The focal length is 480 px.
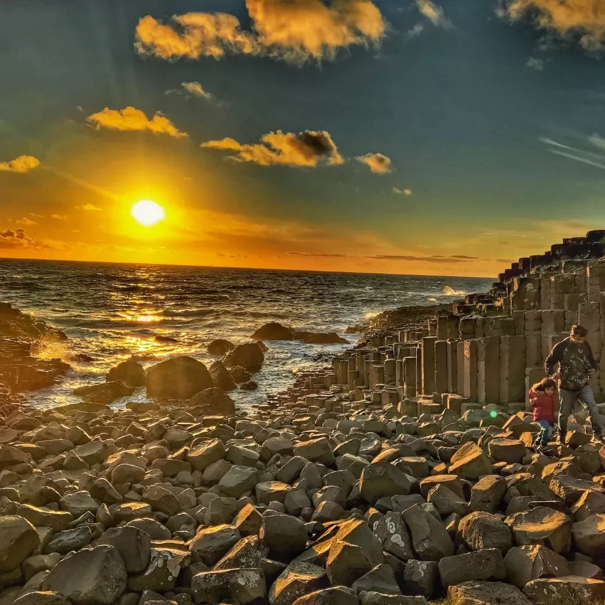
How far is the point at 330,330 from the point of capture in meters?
31.8

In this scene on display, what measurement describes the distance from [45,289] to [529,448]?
65003 millimetres

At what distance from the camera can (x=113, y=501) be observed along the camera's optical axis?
14.3 ft

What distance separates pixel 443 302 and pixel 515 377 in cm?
5100

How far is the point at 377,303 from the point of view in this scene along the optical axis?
5525cm

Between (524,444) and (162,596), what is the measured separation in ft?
11.8

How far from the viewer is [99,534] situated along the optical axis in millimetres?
3779

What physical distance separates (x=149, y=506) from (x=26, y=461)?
2239 mm

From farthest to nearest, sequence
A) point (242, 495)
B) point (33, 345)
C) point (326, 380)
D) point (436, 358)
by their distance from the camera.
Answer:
1. point (33, 345)
2. point (326, 380)
3. point (436, 358)
4. point (242, 495)

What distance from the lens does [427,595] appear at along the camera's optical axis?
3.02 meters

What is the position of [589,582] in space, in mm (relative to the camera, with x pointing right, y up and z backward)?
(1647, -1609, -2738)

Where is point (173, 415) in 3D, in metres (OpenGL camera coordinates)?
(-2.81, -2.48, -10.43)

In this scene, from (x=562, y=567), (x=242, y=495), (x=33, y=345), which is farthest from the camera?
(x=33, y=345)

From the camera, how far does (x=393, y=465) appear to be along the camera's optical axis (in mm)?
4195

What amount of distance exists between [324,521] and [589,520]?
1.91 metres

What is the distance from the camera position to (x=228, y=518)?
13.3 feet

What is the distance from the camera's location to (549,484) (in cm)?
386

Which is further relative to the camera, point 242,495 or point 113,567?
point 242,495

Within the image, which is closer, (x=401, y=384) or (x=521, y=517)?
(x=521, y=517)

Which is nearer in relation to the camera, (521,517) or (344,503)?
(521,517)

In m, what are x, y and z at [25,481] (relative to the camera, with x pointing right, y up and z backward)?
(-2.62, -1.69, -4.52)

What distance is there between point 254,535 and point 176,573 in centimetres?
62

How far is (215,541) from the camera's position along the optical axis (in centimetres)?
352
